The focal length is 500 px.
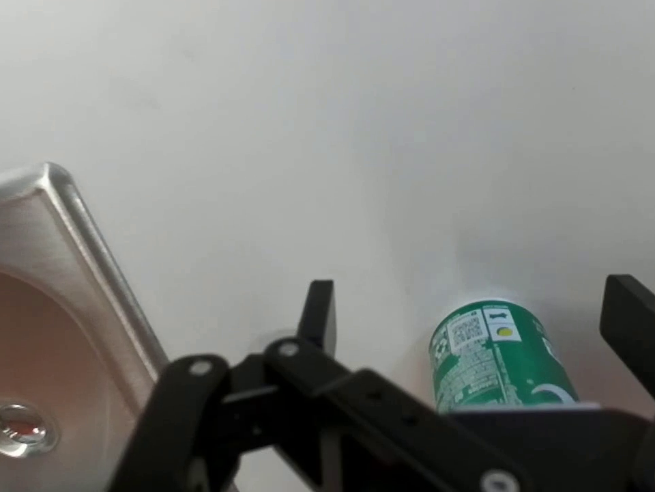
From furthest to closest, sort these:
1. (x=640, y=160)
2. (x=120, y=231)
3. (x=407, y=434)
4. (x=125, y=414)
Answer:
(x=125, y=414) → (x=120, y=231) → (x=640, y=160) → (x=407, y=434)

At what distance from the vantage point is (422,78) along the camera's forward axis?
7.02 inches

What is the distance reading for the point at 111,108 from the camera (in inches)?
7.76

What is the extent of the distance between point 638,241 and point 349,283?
12.1 centimetres

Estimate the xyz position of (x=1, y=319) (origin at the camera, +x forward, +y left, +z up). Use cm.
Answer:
(25.4, 15.4, -3.5)

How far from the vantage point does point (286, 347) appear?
0.385ft

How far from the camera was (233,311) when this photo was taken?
0.23 metres

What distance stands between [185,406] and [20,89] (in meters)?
0.16

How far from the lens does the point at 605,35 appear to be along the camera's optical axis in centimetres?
16.5

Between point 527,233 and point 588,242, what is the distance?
0.03 m

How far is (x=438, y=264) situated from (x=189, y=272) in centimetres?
10.7

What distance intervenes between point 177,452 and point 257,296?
5.45 inches

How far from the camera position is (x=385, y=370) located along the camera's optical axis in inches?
9.24

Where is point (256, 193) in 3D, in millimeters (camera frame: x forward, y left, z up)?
(205, 28, 21)

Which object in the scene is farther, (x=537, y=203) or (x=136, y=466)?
(x=537, y=203)

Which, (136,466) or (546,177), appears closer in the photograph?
(136,466)

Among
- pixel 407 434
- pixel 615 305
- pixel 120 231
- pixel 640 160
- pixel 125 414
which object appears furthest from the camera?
pixel 125 414

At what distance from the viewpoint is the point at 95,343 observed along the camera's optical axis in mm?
238

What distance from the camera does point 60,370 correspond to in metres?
0.28

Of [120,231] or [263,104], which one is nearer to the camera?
[263,104]

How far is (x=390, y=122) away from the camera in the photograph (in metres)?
0.19

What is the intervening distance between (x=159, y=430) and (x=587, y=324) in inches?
7.41

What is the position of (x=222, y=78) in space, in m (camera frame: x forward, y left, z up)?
(0.187, 0.038, 0.061)
